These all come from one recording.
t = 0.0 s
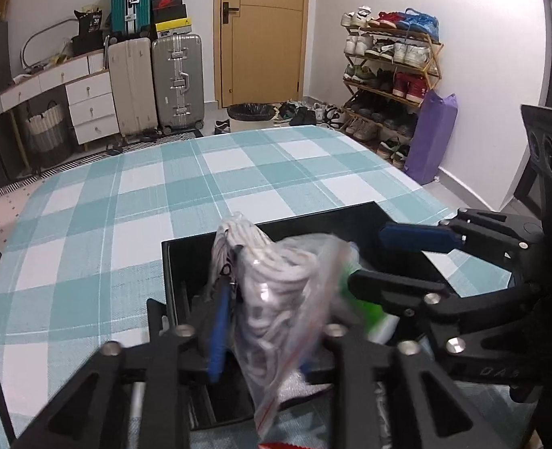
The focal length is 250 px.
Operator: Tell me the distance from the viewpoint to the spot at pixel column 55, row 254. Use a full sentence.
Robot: From where the picture was taken, the spot at pixel column 55, row 254 is about 8.3 in away.
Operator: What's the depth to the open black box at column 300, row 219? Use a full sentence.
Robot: The open black box at column 300, row 219 appears at a camera distance of 7.3 in.
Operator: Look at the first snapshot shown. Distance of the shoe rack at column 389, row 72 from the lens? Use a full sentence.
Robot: Seen from the camera, the shoe rack at column 389, row 72 lies at a depth of 50.0 in.
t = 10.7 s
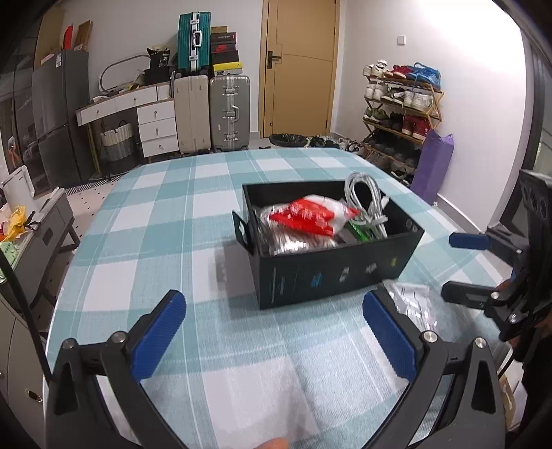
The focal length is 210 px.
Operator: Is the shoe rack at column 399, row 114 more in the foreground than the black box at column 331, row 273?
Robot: No.
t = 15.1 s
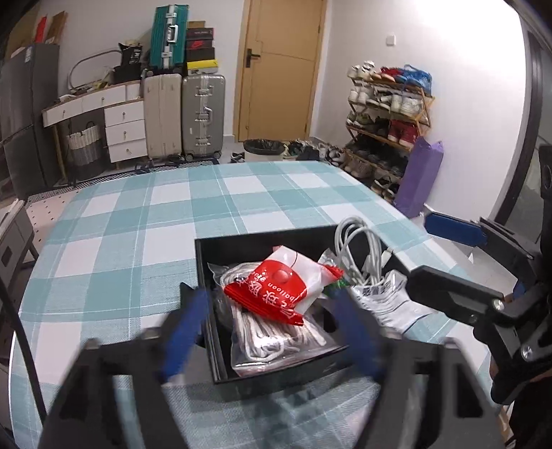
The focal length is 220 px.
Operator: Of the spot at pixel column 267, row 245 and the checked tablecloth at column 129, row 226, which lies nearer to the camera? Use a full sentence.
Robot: Of the spot at pixel column 267, row 245 and the checked tablecloth at column 129, row 226, nearest the camera position is the spot at pixel column 267, row 245.
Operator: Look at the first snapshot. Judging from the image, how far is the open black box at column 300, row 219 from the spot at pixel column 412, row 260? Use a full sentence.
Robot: Taking depth into account, the open black box at column 300, row 219 and the spot at pixel column 412, row 260 are 3.7 in apart.
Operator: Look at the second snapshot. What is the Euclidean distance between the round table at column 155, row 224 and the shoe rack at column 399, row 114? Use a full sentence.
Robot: Going straight from the round table at column 155, row 224 to the shoe rack at column 399, row 114 covers 71.6 in.
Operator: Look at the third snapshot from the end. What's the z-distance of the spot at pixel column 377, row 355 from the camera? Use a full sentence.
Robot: The estimated depth of the spot at pixel column 377, row 355 from the camera is 2.8 in.
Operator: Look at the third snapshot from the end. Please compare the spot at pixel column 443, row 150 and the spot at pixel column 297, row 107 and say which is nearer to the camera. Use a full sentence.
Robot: Of the spot at pixel column 443, row 150 and the spot at pixel column 297, row 107, the camera is closer to the spot at pixel column 443, row 150.
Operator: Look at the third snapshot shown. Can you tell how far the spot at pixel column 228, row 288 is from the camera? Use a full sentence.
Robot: The spot at pixel column 228, row 288 has a depth from the camera of 6.1 in.
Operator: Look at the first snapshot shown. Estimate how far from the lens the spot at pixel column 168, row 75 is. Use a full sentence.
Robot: Along the camera's viewing axis, the spot at pixel column 168, row 75 is 53.1 in out.
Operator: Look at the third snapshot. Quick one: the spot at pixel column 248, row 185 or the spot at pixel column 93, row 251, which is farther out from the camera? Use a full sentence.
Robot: Of the spot at pixel column 93, row 251 and the spot at pixel column 248, row 185, the more remote from the camera is the spot at pixel column 248, row 185.
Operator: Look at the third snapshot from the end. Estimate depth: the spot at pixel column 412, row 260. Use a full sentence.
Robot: The z-distance from the camera to the spot at pixel column 412, row 260 is 6.7 in.
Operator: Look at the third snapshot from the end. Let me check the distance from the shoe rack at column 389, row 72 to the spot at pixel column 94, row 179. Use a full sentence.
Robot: The straight-line distance between the shoe rack at column 389, row 72 and the spot at pixel column 94, row 179 is 66.2 in.
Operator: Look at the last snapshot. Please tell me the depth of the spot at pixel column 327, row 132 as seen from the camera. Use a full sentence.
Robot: The spot at pixel column 327, row 132 is at a depth of 92.5 in.
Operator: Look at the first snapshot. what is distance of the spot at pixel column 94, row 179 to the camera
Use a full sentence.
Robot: The z-distance from the camera to the spot at pixel column 94, row 179 is 13.4 in.
